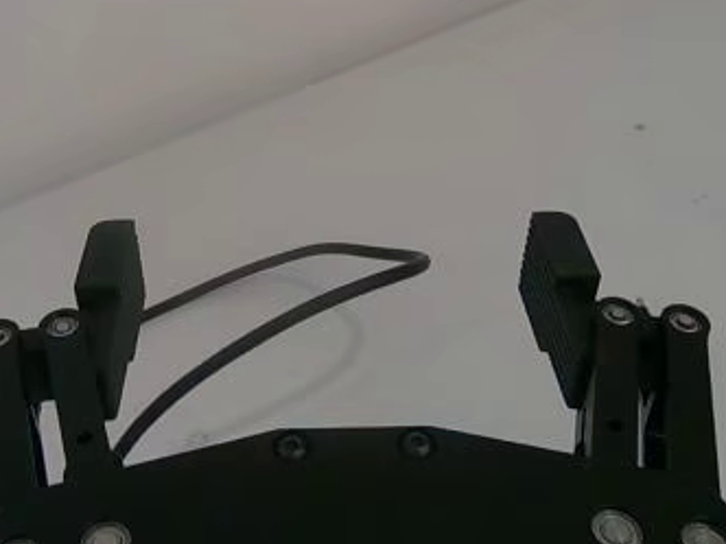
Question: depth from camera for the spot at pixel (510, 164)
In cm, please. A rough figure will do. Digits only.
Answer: 47

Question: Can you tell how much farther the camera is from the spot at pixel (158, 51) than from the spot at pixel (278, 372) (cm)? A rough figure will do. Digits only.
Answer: 12

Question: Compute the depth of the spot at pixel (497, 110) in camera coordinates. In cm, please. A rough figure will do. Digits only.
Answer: 52

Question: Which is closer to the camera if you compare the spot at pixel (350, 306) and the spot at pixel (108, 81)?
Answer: spot at pixel (350, 306)

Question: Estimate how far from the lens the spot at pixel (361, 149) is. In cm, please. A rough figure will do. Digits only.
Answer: 50

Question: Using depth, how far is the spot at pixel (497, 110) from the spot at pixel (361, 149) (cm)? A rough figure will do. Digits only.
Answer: 9

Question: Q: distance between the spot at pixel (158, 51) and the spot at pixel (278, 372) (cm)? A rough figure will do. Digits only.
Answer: 23

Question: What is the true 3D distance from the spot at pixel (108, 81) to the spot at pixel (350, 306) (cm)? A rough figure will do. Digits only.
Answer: 22

